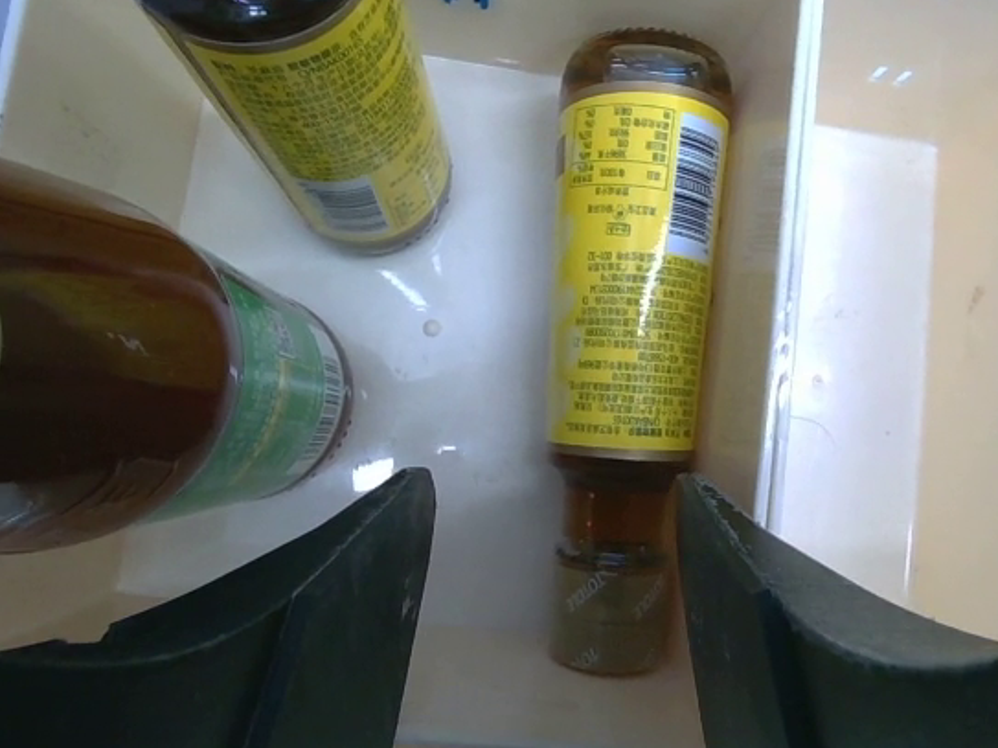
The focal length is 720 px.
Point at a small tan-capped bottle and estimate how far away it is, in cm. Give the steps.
Location: (644, 94)
Edge pixels: (620, 672), (649, 30)
Apparent span = √((649 − 620)² + (672 − 30)²) = 643 px
Real span ≈ 15.1 cm
Depth = focal length × real span / apparent span = 720 × 15.1 / 643 = 16.9 cm
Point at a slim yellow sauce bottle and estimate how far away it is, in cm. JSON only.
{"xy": [283, 11], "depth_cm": 9.7}
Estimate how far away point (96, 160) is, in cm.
15.4
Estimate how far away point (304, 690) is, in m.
0.080
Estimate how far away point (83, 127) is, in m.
0.148
